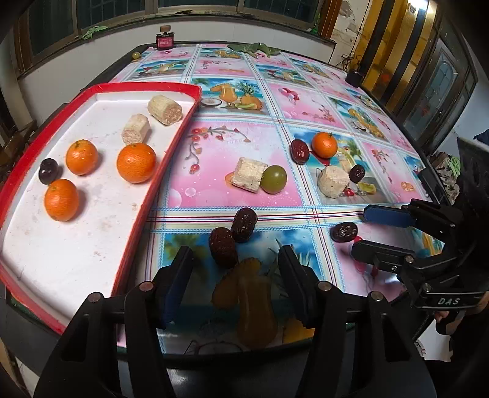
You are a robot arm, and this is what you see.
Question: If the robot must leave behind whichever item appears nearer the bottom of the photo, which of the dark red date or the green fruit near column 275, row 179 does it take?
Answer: The green fruit.

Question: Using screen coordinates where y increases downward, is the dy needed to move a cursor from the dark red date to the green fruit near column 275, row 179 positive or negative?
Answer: Negative.

